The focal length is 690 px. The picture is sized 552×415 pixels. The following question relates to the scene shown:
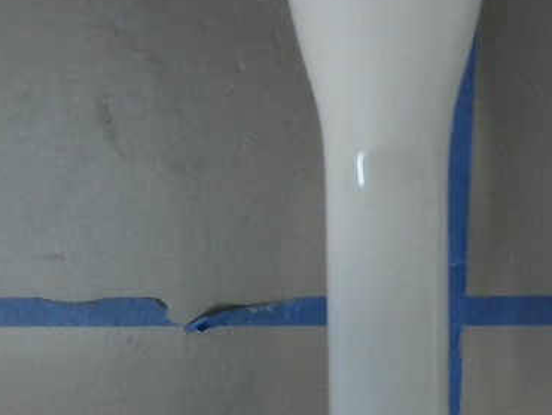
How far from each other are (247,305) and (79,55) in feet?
0.271

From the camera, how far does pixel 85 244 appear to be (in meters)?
0.205

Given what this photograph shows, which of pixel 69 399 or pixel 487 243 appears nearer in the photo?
pixel 487 243

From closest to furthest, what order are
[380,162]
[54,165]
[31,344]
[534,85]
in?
[380,162], [534,85], [54,165], [31,344]

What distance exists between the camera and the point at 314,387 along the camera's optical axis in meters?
0.212

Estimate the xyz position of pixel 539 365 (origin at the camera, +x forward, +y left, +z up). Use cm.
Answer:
(19.9, -7.9, -4.7)

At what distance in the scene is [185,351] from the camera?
214 millimetres

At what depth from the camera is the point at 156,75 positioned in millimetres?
184

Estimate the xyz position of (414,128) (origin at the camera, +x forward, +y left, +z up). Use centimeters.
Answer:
(12.1, -2.4, 1.4)

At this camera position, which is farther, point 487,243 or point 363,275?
point 487,243

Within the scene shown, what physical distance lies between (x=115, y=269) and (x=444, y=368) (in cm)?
11.3

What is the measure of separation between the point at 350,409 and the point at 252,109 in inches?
3.47

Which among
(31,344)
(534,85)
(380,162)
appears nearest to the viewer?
(380,162)

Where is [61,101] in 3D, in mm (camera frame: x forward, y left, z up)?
(190, 57, 28)

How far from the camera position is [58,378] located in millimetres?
223

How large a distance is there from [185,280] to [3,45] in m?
0.079

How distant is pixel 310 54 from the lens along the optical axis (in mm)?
129

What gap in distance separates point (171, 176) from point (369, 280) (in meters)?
0.086

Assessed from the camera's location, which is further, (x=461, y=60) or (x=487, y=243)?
(x=487, y=243)

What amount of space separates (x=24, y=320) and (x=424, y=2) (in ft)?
0.518

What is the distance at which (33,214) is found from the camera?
20.3 cm

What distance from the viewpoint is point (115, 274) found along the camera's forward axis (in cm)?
20.7

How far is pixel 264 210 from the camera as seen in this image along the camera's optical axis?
0.194 metres
